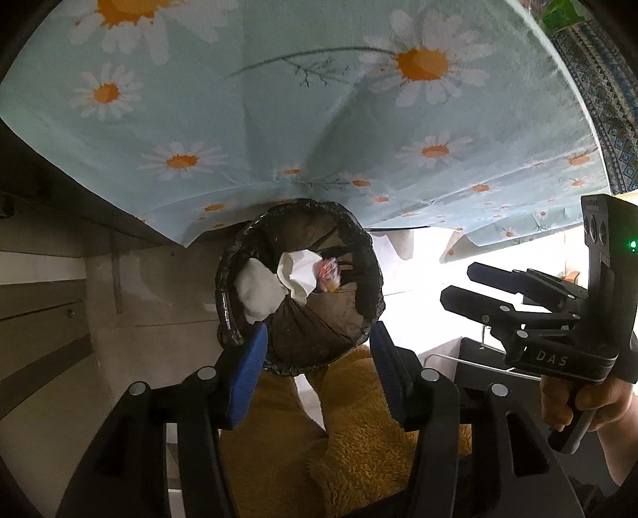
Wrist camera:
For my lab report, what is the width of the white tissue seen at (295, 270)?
6.4 centimeters, roughly.
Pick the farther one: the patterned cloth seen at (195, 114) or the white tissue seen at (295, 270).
The white tissue lies farther out.
